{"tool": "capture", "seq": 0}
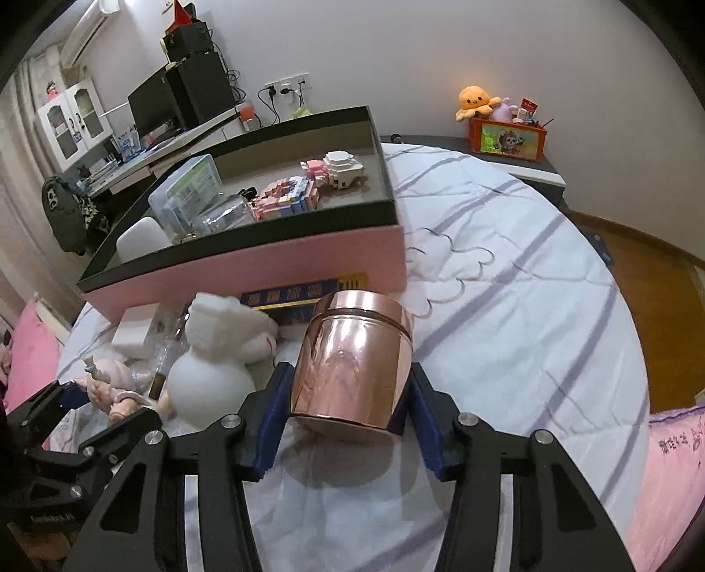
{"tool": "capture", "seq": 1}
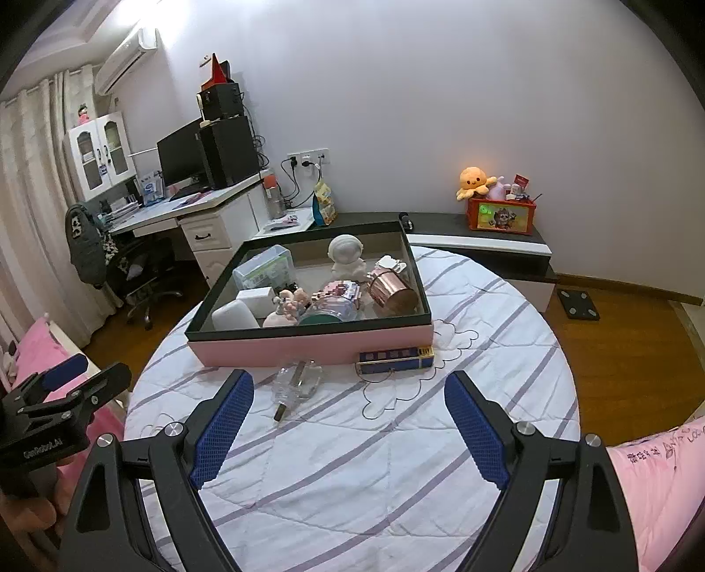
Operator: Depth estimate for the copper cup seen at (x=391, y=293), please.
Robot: 29.9 cm
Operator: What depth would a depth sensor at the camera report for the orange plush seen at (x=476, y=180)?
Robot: 103.4 cm
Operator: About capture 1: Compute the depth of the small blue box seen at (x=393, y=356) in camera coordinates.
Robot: 26.5 cm
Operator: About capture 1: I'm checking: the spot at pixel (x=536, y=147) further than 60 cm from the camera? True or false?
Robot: true
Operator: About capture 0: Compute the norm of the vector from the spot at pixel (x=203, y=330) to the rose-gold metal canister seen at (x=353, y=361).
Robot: 6.7 cm
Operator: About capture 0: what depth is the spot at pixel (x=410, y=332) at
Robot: 10.8 cm
